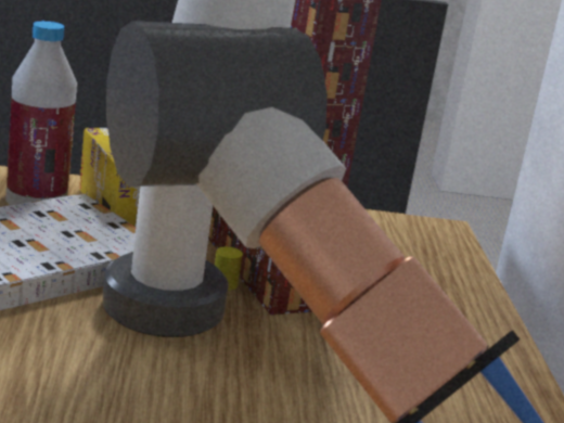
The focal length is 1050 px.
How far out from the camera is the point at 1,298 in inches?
34.75

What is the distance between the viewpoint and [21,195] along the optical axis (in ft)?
3.55

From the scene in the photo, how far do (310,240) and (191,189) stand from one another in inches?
14.73

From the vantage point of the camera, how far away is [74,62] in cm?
151.2

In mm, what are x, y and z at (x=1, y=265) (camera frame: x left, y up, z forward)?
(244, -47, 910)

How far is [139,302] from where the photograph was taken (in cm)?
87.2

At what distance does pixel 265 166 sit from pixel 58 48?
1.992 feet

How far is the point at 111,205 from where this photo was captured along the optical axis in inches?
41.84

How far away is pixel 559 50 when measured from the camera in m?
1.16

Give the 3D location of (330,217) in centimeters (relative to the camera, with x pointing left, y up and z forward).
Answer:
(-2.3, -0.3, 49.8)

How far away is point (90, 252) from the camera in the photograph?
96.0cm

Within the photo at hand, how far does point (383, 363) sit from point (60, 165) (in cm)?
66.3

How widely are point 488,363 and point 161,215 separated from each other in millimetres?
426

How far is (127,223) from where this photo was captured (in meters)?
1.03

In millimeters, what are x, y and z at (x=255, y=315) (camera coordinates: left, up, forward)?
(24, -93, 947)

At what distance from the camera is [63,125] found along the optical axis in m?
1.06

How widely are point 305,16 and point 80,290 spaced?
0.31 meters
